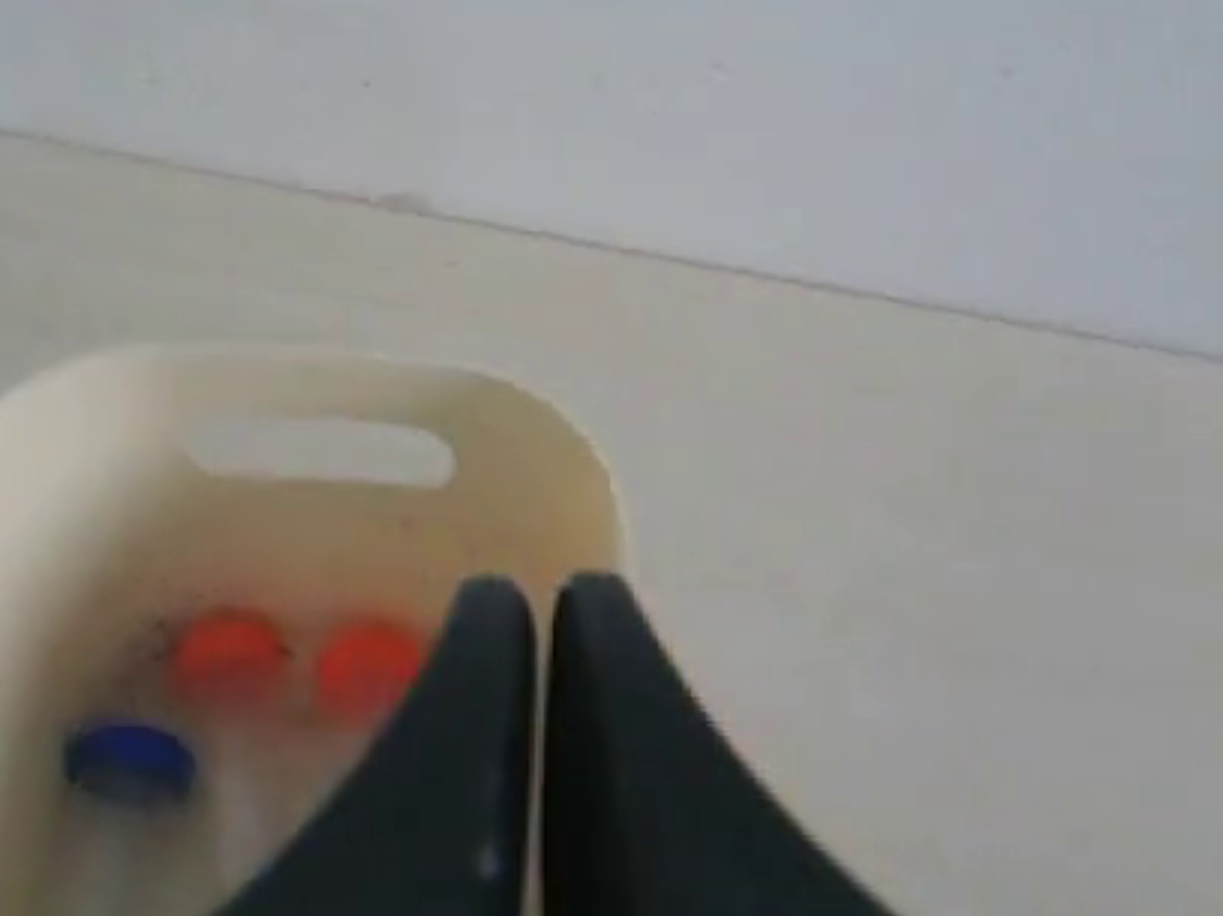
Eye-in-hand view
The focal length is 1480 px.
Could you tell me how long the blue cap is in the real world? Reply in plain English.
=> close to 3.9cm
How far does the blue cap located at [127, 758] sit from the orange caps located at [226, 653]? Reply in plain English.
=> Approximately 4.5cm.
